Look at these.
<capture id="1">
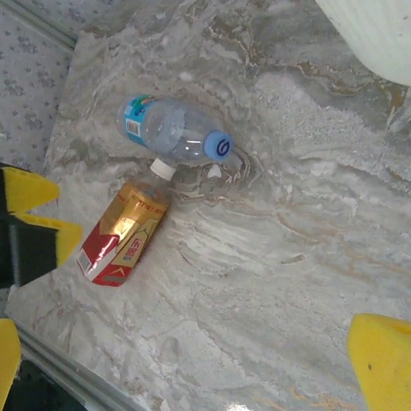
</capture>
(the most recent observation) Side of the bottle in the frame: left.
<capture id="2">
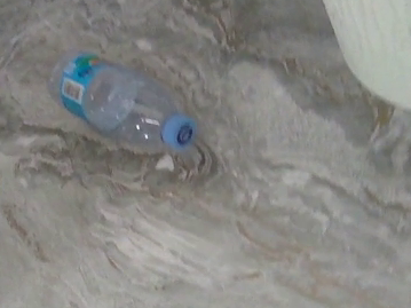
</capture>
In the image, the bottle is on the left.
